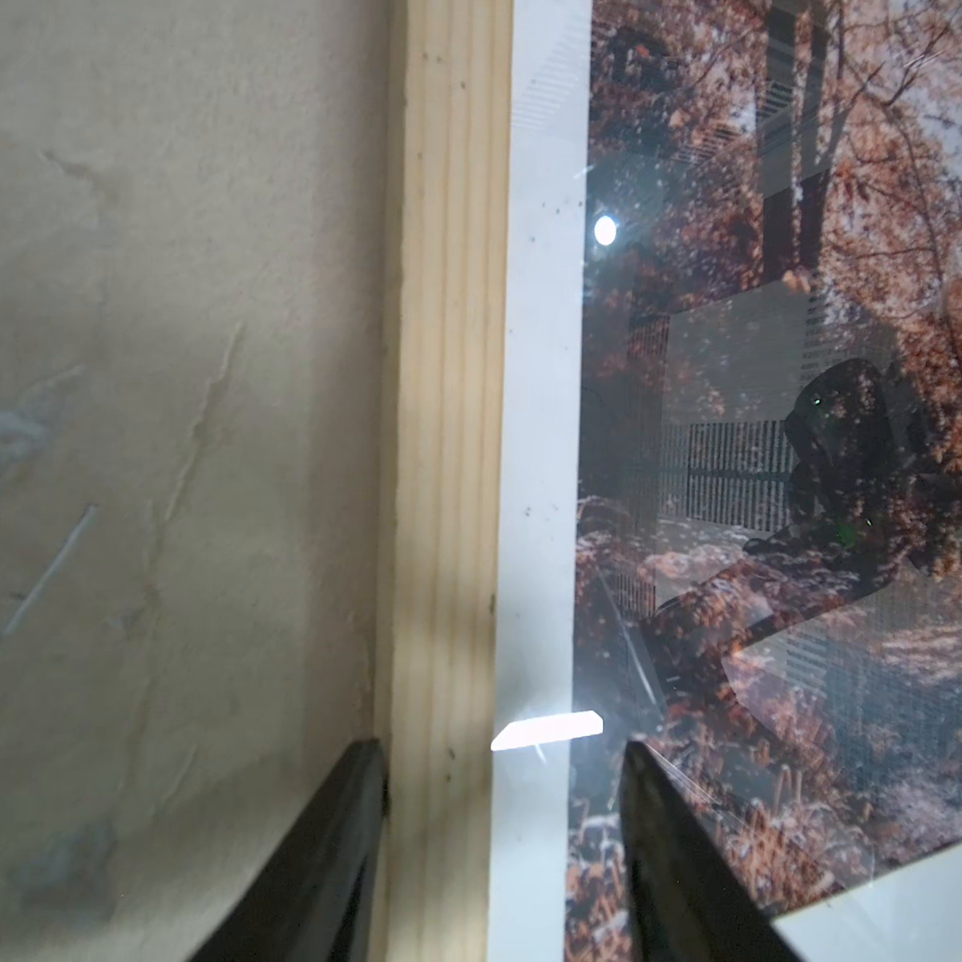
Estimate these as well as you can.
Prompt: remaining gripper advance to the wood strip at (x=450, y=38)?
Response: 2.4 inches

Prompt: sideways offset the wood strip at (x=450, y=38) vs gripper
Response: 0.3 inches left

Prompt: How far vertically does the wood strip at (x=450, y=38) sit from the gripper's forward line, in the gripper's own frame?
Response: 4.3 inches up

